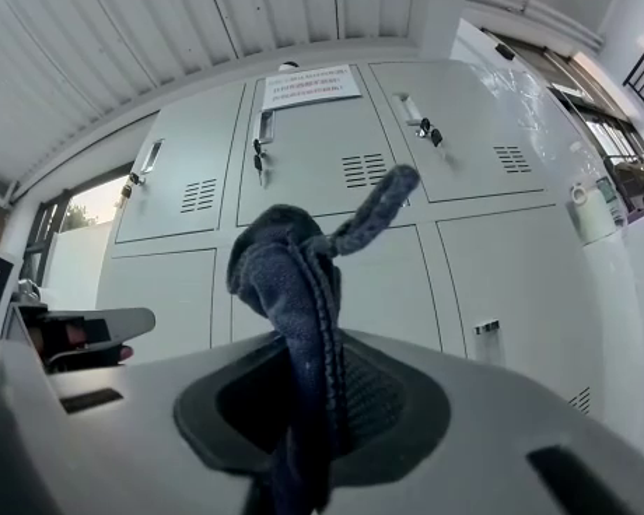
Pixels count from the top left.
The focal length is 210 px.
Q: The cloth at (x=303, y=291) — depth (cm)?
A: 9.4cm
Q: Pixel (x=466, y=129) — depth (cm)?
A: 31.7cm
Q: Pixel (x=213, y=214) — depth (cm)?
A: 31.6cm
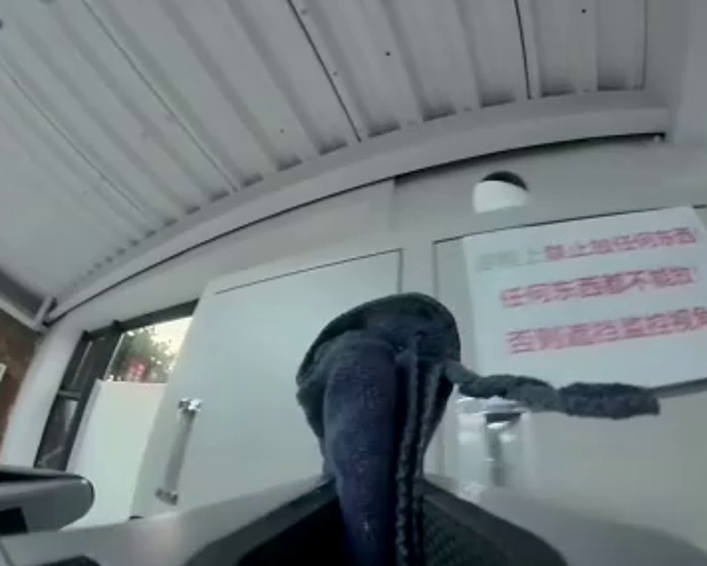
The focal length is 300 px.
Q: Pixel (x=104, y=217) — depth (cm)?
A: 183.7cm
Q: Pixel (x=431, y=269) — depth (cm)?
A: 25.2cm
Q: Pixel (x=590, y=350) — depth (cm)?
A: 15.3cm
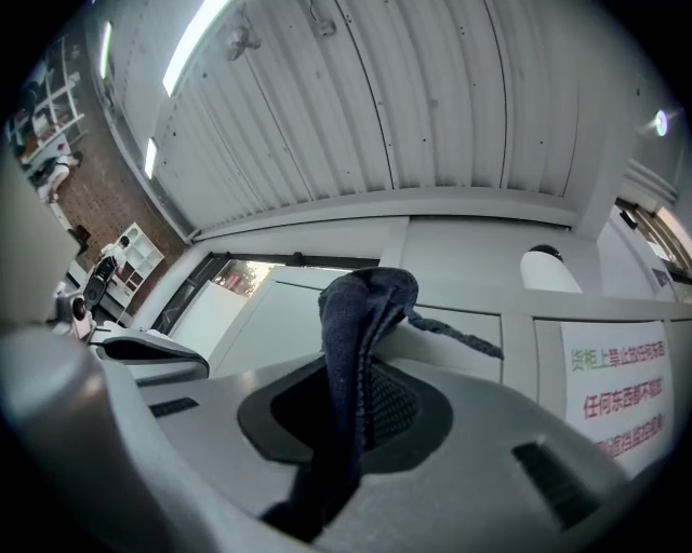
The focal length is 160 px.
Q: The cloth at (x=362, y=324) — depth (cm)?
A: 9.4cm
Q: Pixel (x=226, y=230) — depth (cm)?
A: 208.0cm
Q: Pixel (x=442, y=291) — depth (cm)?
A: 13.7cm
